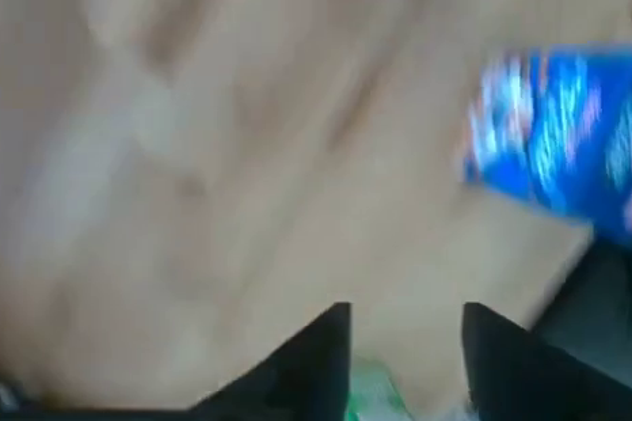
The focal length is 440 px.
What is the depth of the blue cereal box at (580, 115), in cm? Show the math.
True size ≈ 7.2 cm
Edge pixels: (544, 207), (607, 48)
Apparent size = √((607 - 544)² + (207 - 48)²) = 171 px
Distance from the camera = focal length · true size / apparent size = 440 · 7.2 / 171 = 18.5 cm
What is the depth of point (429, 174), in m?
0.296
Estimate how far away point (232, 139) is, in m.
0.254
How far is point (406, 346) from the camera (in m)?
0.343
